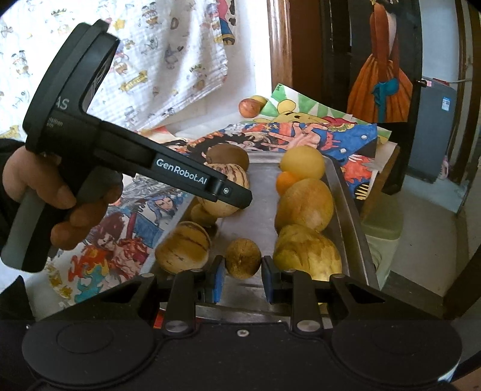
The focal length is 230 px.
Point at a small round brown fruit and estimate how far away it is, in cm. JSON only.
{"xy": [243, 253], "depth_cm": 13.2}
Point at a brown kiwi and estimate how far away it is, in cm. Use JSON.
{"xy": [222, 154], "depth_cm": 31.2}
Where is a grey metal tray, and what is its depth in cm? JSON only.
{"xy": [243, 300], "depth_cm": 16.6}
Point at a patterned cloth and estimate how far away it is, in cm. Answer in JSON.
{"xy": [169, 60], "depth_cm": 44.1}
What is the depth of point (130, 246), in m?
0.23
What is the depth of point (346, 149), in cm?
35.6
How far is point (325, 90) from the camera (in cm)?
73.7
